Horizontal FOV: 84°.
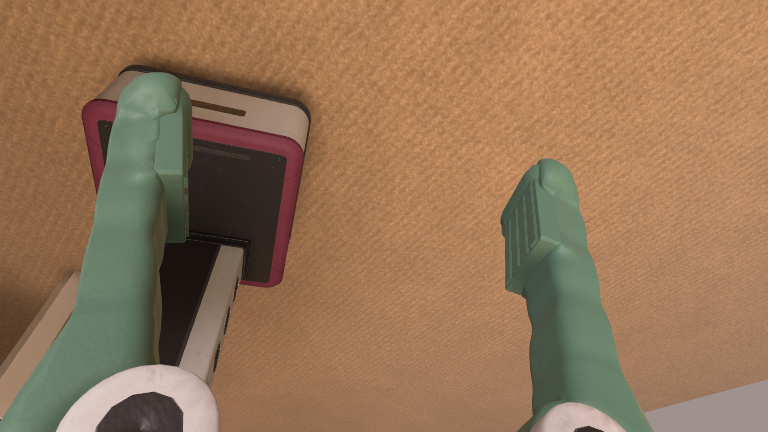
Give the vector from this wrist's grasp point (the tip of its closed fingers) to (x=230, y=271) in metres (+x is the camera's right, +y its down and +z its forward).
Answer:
(-0.305, 0.131, 0.726)

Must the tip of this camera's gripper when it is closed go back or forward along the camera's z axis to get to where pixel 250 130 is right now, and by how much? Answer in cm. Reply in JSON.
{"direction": "forward", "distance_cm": 64.2}

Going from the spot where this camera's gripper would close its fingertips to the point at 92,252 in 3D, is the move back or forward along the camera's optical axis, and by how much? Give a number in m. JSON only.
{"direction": "back", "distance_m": 0.064}

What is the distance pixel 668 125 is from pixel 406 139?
666 millimetres

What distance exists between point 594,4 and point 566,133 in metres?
0.30

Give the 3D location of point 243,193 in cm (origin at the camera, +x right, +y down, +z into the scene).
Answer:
(-28.0, -4.5, 84.7)

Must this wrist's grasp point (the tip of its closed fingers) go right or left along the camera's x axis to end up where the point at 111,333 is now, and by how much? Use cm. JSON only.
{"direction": "left", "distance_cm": 3.3}

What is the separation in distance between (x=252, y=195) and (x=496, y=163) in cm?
63.1

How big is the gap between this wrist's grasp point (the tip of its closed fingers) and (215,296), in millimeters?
761

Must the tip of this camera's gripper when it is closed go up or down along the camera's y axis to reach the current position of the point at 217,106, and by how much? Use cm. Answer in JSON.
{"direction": "up", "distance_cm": 19.1}

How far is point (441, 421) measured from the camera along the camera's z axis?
207.1 centimetres

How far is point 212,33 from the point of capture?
87.9 centimetres

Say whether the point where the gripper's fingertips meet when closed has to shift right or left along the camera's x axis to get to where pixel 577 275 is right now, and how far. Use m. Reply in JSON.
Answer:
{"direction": "right", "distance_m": 0.052}

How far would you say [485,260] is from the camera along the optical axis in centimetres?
135.8

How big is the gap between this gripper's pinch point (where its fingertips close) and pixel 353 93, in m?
0.89

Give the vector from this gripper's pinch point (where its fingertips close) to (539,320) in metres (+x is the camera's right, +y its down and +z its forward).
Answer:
(0.044, 0.044, -0.031)

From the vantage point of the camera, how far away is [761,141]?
1122mm

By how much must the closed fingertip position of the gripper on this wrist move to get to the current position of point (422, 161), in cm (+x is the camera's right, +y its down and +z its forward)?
(10.6, -12.4, 97.2)

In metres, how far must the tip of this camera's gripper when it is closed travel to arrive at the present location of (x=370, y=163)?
0.97

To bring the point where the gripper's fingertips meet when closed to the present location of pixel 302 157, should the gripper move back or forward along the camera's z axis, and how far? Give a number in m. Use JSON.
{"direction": "forward", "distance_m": 0.684}
